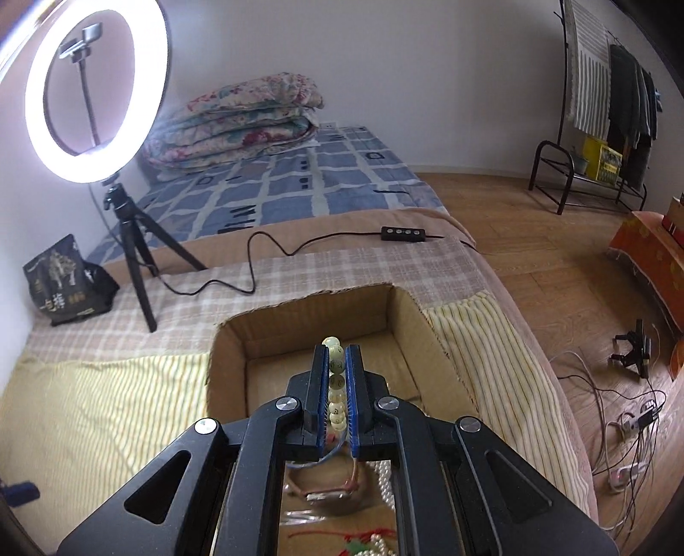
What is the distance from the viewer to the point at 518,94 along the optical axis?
3.387 feet

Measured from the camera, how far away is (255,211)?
1.773ft

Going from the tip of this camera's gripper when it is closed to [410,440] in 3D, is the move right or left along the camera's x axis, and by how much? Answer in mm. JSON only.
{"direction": "right", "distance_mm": 19}

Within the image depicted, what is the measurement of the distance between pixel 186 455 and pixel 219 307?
0.938 feet

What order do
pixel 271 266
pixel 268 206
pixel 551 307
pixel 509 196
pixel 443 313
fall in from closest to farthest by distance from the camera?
pixel 443 313 < pixel 271 266 < pixel 268 206 < pixel 551 307 < pixel 509 196

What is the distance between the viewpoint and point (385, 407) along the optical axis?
0.249ft

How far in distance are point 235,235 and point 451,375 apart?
41.2cm

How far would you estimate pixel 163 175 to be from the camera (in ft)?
2.813

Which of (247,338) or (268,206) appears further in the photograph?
(268,206)

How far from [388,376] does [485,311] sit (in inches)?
5.44

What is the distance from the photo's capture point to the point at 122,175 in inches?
27.34

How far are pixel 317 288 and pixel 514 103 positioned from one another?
181.0cm

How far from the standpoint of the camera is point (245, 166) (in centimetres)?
82.4

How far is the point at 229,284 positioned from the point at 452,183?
4.652 ft

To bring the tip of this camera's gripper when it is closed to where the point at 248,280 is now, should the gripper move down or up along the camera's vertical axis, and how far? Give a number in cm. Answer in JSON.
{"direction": "up", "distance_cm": 4.2}

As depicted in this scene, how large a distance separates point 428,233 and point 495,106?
4.964ft

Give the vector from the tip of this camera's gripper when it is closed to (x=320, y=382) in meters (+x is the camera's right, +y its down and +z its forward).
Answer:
(-0.007, -0.001, -0.039)

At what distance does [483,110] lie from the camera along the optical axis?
3.810 ft

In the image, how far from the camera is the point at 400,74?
3.436 feet

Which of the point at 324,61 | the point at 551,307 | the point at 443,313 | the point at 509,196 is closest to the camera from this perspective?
the point at 443,313

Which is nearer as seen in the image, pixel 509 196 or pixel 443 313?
pixel 443 313

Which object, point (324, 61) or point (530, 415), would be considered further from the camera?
point (324, 61)

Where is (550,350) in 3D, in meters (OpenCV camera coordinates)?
(0.610, 0.187, 0.550)

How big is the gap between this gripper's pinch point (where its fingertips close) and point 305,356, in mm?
129

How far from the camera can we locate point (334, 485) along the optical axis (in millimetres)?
159

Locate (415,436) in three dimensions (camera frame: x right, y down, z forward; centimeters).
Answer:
(2.2, 4.2, 6.2)

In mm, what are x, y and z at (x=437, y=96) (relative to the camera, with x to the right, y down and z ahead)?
(571, -1063, 1130)
